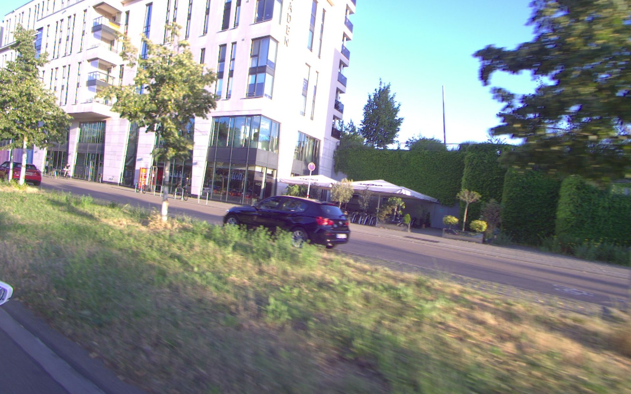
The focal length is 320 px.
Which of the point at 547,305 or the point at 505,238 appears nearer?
the point at 547,305

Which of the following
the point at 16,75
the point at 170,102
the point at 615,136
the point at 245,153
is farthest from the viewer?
the point at 245,153

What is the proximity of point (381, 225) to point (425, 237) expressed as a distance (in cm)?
325

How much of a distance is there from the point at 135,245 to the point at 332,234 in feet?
15.0

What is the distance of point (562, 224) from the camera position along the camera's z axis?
1757 centimetres

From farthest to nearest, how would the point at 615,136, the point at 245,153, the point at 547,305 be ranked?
the point at 245,153
the point at 547,305
the point at 615,136

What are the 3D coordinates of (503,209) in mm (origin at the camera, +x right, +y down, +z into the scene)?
(12461, 267, 21680)

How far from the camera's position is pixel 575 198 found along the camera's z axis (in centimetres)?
1723

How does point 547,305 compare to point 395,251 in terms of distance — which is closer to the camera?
point 547,305

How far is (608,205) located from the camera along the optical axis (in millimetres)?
16555

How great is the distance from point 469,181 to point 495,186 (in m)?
1.92

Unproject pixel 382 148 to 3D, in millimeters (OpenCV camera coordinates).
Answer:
(6591, -5551, 32864)

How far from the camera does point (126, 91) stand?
8261 mm

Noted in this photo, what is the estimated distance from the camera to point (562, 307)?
6.26 m

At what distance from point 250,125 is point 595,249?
2264 centimetres

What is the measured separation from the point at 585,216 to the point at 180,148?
19.8 meters

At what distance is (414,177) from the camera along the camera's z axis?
99.0 feet

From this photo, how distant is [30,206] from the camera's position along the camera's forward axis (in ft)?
33.2

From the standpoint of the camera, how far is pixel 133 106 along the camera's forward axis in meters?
8.50

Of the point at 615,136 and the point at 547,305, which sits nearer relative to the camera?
the point at 615,136

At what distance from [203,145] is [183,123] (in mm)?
19228

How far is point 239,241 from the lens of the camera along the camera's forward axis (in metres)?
8.21

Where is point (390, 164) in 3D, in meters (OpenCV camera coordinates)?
(7.13, -3.83, 31.42)
